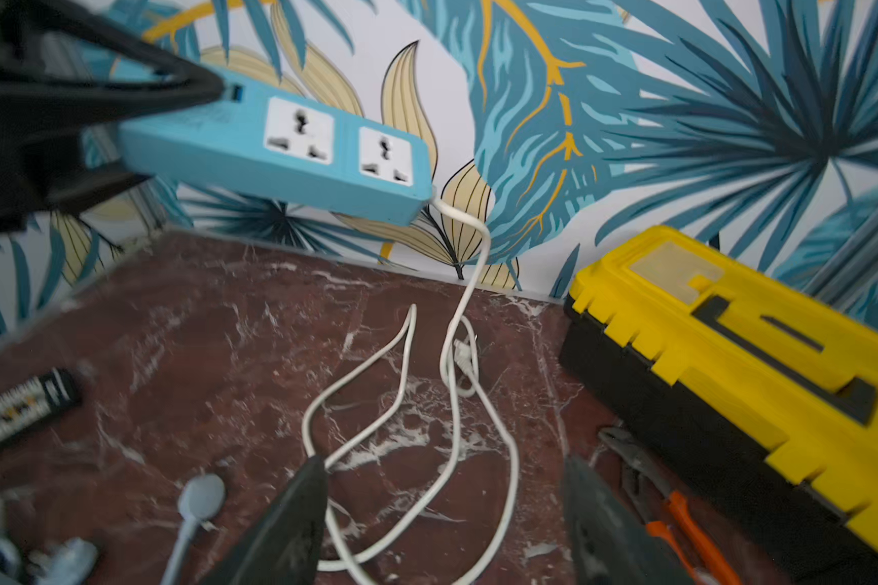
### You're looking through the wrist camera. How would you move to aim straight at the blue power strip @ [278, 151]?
left: 8.7 centimeters, up: 6.3 centimeters

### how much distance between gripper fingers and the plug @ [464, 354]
approximately 41.1 centimeters

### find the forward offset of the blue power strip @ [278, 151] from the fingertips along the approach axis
approximately 12.4 centimeters

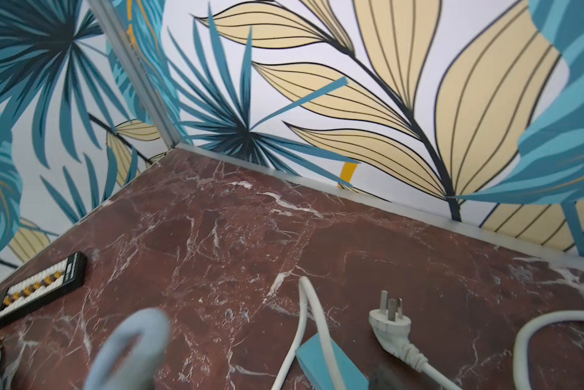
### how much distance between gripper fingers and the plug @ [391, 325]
approximately 18.8 centimeters

